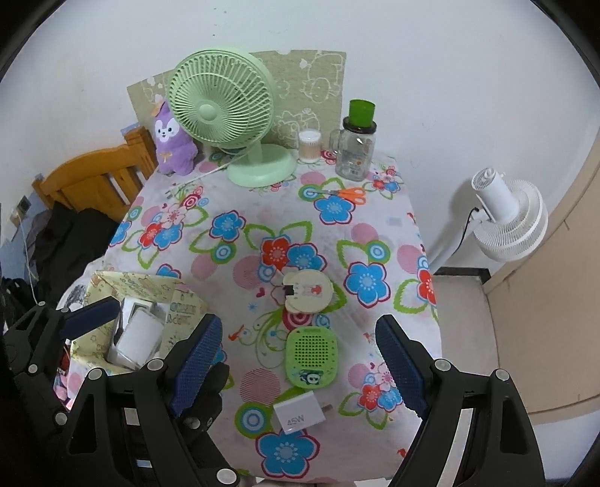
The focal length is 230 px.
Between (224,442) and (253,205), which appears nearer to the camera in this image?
(224,442)

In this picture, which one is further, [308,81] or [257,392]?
[308,81]

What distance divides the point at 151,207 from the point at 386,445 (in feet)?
2.228

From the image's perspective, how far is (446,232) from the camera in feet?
2.728

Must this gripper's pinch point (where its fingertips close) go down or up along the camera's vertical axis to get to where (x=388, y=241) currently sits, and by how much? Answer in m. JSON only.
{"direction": "up", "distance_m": 0.066}

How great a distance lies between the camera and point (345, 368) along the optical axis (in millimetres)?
294

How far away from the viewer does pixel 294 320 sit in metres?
0.338

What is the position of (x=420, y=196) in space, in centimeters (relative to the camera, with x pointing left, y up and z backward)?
(-42.2, 20.5, -69.7)

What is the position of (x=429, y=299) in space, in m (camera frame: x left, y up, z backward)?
(-0.226, -0.074, -0.344)

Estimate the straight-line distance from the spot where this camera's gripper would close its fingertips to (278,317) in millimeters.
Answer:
220

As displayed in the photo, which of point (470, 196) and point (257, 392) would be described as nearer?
point (257, 392)

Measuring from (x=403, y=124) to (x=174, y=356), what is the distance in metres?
0.662

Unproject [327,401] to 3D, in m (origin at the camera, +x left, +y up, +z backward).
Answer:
(-0.040, -0.199, -0.269)

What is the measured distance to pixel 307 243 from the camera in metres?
0.413

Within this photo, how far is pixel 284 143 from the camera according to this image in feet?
1.916

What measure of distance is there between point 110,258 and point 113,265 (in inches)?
1.16

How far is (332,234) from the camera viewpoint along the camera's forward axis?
42.2 centimetres

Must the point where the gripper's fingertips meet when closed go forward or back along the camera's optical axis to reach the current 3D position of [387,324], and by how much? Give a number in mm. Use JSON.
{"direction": "back", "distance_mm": 28}

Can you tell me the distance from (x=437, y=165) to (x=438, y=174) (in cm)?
3.7

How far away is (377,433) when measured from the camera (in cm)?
23.7

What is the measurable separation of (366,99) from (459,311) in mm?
1168

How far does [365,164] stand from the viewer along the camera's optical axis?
0.462 m

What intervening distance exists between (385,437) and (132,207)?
735 mm

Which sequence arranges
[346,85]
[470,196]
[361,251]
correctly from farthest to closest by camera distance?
[470,196], [346,85], [361,251]

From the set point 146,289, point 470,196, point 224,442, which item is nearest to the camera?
point 224,442

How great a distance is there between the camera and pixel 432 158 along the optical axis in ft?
1.851

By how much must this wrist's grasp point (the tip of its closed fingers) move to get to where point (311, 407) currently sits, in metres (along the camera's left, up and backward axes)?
(-0.015, -0.154, -0.116)
